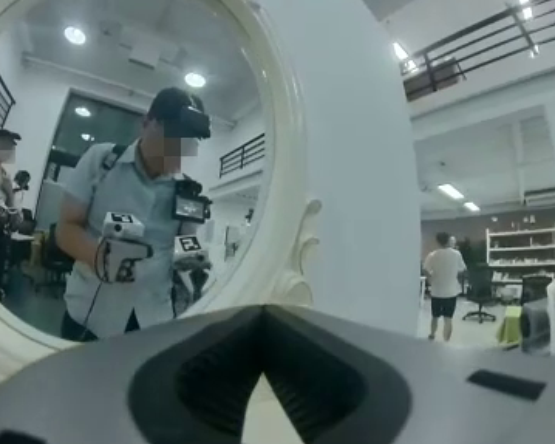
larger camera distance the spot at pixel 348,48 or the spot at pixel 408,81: spot at pixel 408,81
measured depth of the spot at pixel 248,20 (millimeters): 313
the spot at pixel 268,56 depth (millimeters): 335
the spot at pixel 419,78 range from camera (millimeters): 2436
